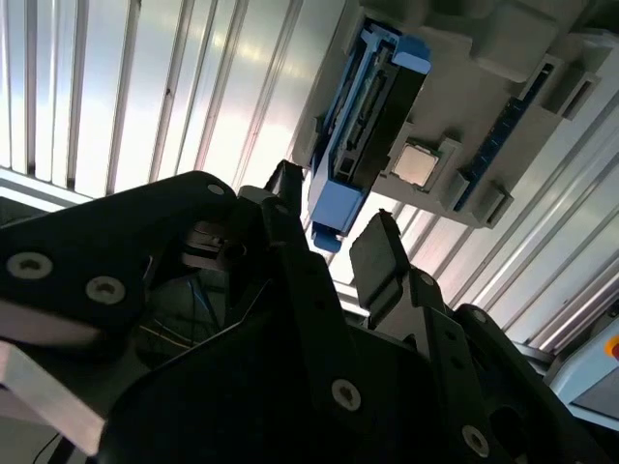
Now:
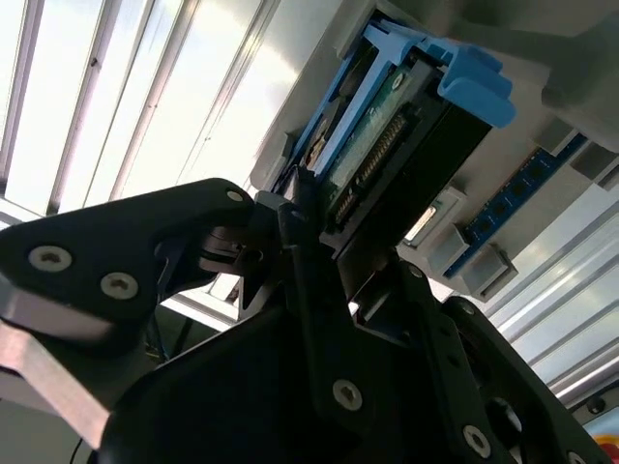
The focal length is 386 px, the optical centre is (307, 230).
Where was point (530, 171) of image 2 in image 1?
[507, 115]
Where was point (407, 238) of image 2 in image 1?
[419, 184]
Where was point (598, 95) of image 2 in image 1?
[496, 50]
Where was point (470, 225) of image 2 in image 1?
[470, 167]
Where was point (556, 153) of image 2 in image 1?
[522, 97]
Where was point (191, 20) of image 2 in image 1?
[234, 50]
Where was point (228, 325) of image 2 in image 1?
hidden
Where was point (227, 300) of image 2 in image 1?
hidden
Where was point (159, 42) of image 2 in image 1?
[213, 70]
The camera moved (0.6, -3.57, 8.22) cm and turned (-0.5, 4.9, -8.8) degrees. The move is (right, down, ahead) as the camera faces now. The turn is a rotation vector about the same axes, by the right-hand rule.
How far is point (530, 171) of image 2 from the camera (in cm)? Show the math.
Same point in image 1: (507, 115)
Lens distortion: small
Without the rotation = (507, 115) rotated by (0.5, -4.9, 8.8) degrees = (482, 144)
Parallax in x = 482 - 530 = -48 px
Pixels from centre = 482 - 307 = 175 px
Depth = (focal length · move right - pixels from centre · move ahead) / parallax = (386 · 0.6 - 175 · 8.22) / (-48) = (231.6 - 1438.5) / (-48) = -1206.9 / (-48) = 25.1 cm
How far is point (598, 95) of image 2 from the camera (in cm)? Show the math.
Same point in image 1: (496, 50)
Lens distortion: small
Without the rotation = (496, 50) rotated by (0.5, -4.9, 8.8) degrees = (482, 81)
Parallax in x = 482 - 598 = -116 px
Pixels from centre = 482 - 307 = 175 px
Depth = (focal length · move right - pixels from centre · move ahead) / parallax = (386 · 0.6 - 175 · 8.22) / (-116) = (231.6 - 1438.5) / (-116) = -1206.9 / (-116) = 10.4 cm
